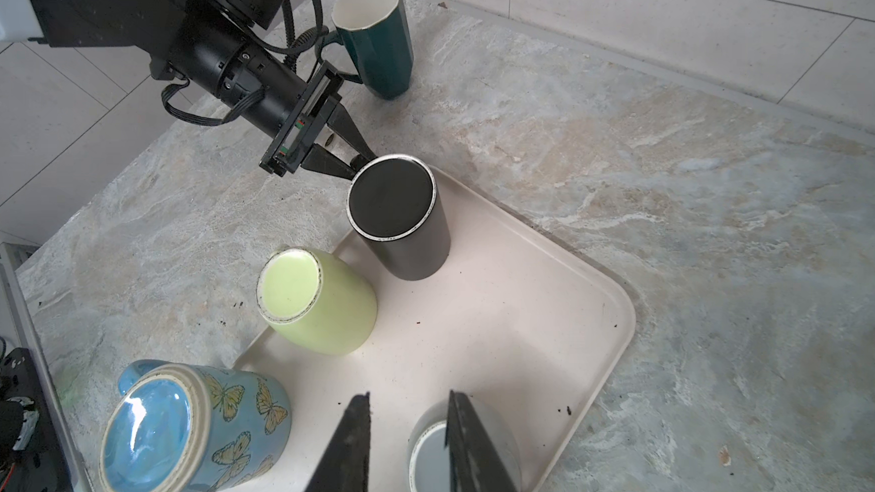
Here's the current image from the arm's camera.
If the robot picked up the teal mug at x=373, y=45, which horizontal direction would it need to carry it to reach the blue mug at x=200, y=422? left
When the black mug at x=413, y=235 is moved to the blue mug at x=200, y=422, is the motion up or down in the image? down
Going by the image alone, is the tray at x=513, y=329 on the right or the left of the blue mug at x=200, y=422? right
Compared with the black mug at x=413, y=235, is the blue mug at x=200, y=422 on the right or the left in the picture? left
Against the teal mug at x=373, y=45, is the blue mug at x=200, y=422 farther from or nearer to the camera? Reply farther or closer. closer
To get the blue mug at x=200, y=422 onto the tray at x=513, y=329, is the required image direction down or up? up
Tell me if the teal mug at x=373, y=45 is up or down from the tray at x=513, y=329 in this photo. up
